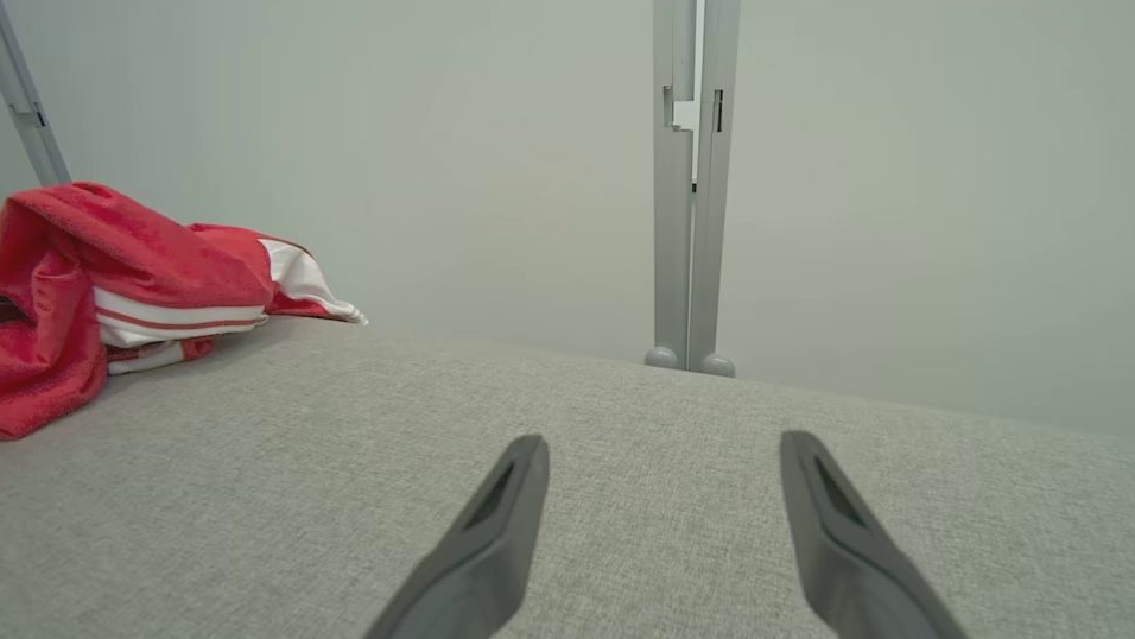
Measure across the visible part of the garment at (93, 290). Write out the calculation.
Actual size ≈ 10.4 cm
Endpoints: (58, 185), (121, 373)
Size in the image = √((121 − 58)² + (373 − 185)²) = 198 px
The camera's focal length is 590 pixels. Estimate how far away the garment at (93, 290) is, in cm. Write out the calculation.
Depth = focal length × actual size / size in the image = 590 × 10.4 / 198 = 31.0 cm
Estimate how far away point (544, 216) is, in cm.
64.7
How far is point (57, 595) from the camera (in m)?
0.183
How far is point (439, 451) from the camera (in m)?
0.254
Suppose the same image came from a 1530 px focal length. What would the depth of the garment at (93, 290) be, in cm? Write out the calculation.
Depth = focal length × actual size / size in the image = 1530 × 10.4 / 198 = 80.4 cm
